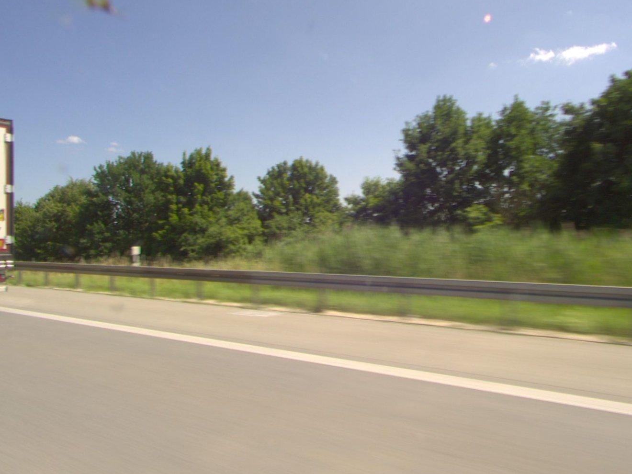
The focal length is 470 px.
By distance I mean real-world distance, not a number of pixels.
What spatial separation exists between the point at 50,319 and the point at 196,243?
3322cm

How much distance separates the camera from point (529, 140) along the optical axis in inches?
1310

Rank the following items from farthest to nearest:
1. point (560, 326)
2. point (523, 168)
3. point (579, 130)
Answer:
point (523, 168)
point (579, 130)
point (560, 326)

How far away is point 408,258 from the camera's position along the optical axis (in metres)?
13.1

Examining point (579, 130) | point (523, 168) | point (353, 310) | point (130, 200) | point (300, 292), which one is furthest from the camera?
point (130, 200)

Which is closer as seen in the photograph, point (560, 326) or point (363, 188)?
point (560, 326)

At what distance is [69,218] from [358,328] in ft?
166

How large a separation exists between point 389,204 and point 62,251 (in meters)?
35.0

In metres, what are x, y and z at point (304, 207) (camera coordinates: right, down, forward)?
(-0.93, -2.39, 40.13)

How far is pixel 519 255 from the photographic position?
11436 mm

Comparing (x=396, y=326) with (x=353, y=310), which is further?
(x=353, y=310)

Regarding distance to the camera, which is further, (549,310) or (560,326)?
(549,310)

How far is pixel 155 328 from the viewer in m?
8.43

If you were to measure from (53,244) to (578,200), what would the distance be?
49774 millimetres

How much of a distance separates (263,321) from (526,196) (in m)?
28.4

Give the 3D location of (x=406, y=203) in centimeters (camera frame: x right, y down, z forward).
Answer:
(727, -260, 3701)

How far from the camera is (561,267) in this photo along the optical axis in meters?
11.1

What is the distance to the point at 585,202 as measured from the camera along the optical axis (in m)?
27.5

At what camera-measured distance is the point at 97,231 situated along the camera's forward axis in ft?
154

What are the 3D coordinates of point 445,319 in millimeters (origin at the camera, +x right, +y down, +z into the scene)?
(2547, 1564, 9075)

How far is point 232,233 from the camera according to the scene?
38.1 metres

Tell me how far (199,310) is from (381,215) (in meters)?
24.8

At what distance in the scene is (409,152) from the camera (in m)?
35.3
